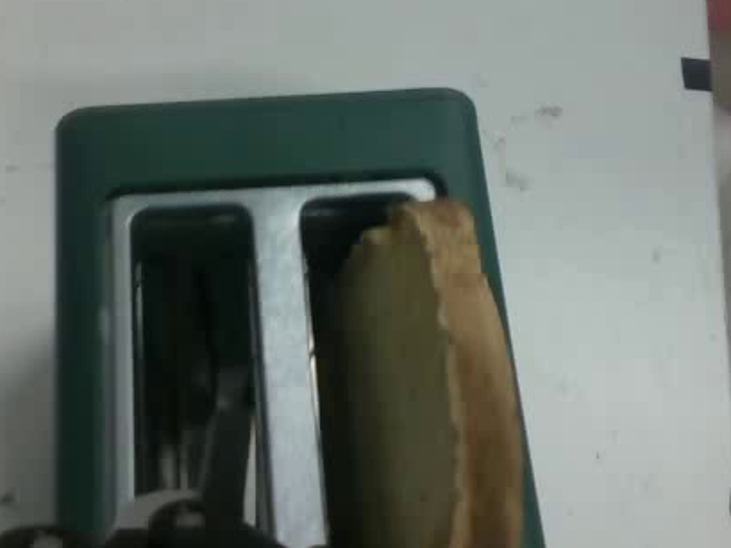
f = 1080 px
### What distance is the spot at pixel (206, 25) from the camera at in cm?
about 52.2 centimeters

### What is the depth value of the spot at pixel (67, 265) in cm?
about 29.7 centimeters

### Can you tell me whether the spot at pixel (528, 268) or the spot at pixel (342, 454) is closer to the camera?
the spot at pixel (342, 454)

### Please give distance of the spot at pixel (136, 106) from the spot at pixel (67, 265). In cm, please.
about 5.2 centimeters

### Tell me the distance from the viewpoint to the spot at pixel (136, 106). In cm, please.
about 31.2 centimeters

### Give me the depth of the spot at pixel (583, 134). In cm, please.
about 51.5 centimeters

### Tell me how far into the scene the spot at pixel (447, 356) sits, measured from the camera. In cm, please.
about 24.6 centimeters

